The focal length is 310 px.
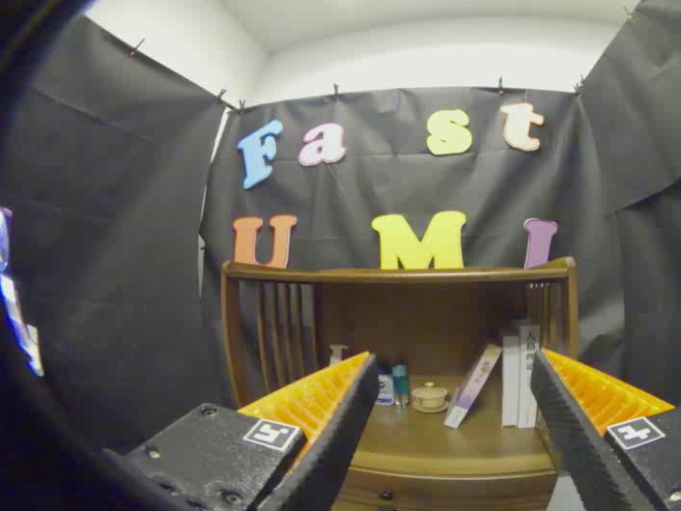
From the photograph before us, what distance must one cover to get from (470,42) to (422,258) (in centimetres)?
163.6

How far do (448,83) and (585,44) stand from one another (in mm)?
1147

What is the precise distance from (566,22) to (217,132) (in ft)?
8.115

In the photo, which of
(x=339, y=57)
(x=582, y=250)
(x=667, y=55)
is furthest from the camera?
(x=339, y=57)

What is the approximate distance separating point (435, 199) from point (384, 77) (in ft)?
3.454

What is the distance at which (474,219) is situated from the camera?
1.086 m

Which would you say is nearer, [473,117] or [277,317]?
[277,317]

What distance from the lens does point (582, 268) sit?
0.917 m

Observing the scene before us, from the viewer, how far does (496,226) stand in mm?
1065

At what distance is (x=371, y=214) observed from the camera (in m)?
1.229

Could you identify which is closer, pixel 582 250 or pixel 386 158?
pixel 582 250

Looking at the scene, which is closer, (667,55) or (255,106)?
(667,55)

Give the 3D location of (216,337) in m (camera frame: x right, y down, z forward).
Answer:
(-0.640, 0.447, 1.378)

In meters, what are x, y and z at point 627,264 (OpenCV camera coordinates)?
(0.997, 0.062, 0.757)

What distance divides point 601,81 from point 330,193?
130.6cm

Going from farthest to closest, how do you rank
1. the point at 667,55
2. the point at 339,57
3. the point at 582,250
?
the point at 339,57 → the point at 582,250 → the point at 667,55

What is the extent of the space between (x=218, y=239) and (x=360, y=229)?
2.314 ft

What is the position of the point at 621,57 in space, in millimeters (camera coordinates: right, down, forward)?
(933, -863, 540)

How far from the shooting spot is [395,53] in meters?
1.588

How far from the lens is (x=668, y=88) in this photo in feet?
1.201

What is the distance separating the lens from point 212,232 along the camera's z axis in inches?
56.06

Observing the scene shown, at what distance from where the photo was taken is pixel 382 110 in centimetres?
127.0

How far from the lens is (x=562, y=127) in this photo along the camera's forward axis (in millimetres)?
975
